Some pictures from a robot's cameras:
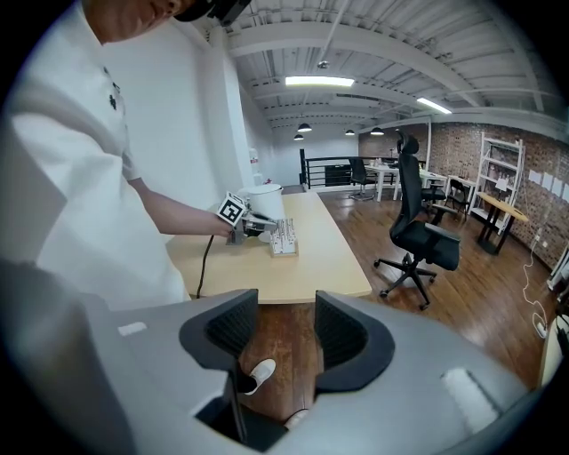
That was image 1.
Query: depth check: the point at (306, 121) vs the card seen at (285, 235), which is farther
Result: the point at (306, 121)
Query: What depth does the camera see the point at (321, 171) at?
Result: 4.15 m
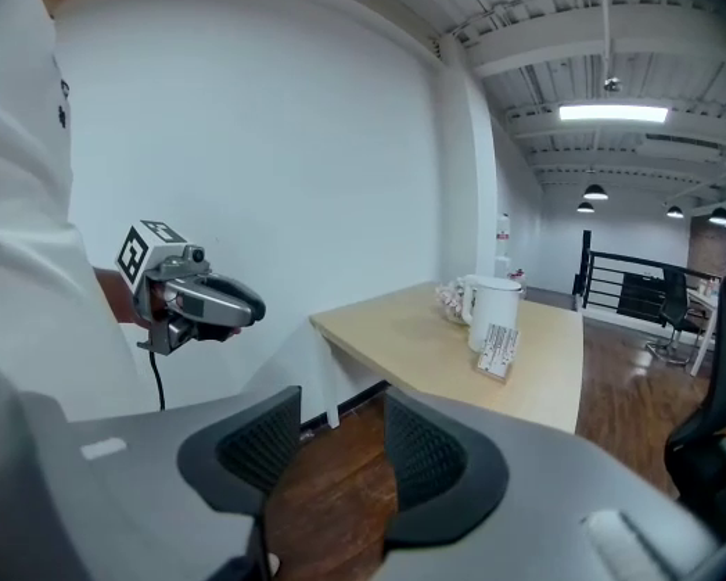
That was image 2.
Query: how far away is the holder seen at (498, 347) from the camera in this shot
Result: 0.50 m
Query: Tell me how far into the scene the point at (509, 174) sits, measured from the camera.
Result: 2.63 m
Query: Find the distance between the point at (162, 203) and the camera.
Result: 0.51 m
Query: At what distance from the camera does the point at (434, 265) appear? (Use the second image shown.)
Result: 1.54 m
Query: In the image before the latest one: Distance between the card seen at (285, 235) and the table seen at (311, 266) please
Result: 0.13 m
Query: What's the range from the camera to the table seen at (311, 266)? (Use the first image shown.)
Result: 0.42 m
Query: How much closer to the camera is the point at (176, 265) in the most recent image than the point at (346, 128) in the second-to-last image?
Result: 4.17 m
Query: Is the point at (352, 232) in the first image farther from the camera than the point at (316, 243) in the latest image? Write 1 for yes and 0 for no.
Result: 1
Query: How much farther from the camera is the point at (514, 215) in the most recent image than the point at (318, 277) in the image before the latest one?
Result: 2.49 m
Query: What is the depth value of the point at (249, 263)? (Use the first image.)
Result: 0.46 m
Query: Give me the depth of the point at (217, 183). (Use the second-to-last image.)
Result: 1.29 m
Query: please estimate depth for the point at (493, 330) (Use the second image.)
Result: 0.51 m
